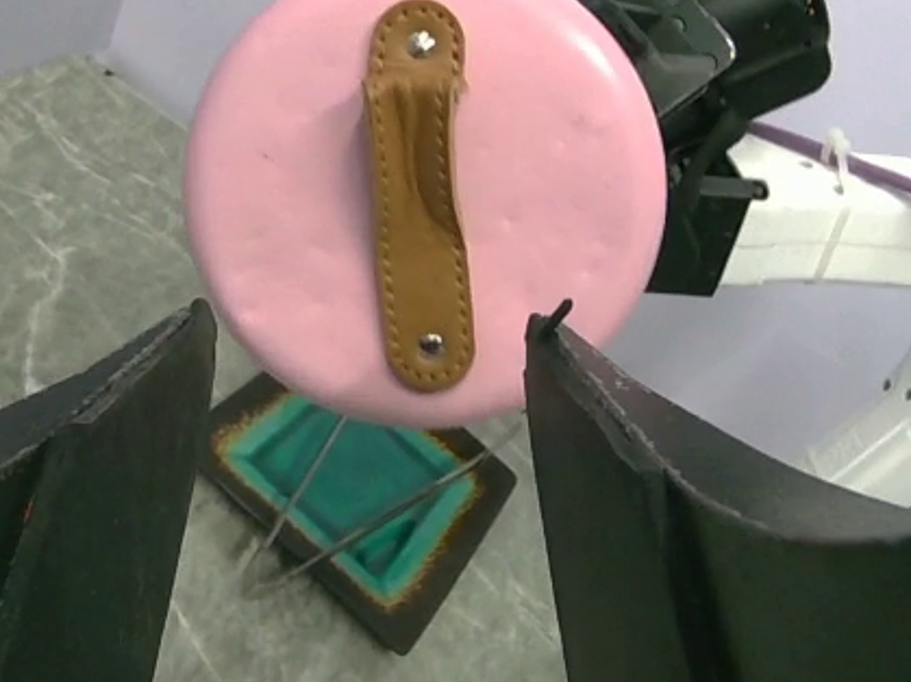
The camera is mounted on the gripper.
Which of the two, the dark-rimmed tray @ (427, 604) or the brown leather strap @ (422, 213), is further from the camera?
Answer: The more distant is the dark-rimmed tray.
